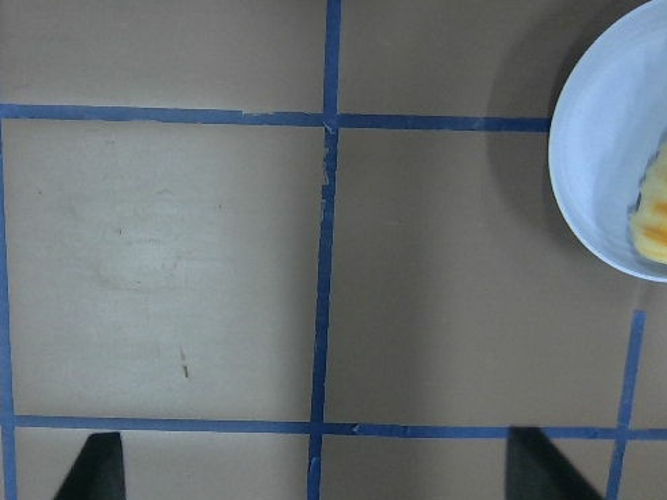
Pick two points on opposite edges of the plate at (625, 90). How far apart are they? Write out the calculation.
True size ≈ 16.8 cm
Opposite edges: (619, 20), (619, 268)
Apparent size = 268 − 20 = 248 px
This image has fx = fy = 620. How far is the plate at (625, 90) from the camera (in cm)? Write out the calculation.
Depth = focal length × true size ÷ apparent size = 620 × 16.8 ÷ 248 = 42.0 cm
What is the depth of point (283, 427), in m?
0.489
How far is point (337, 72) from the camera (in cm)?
43.7
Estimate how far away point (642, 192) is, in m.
0.445
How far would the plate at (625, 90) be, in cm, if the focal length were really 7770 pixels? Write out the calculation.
Depth = focal length × true size ÷ apparent size = 7770 × 16.8 ÷ 248 = 526.4 cm
